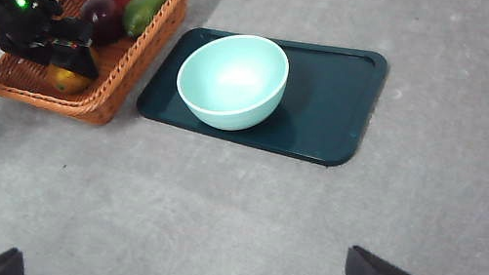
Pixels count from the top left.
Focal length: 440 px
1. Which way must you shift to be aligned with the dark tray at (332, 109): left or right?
right
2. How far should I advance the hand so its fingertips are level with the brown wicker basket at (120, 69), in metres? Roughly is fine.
0.41 m
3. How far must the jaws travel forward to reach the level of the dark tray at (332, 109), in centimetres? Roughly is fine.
36 cm
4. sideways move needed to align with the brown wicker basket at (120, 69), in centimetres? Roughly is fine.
left: 7 cm
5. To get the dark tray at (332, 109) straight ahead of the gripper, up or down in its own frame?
down
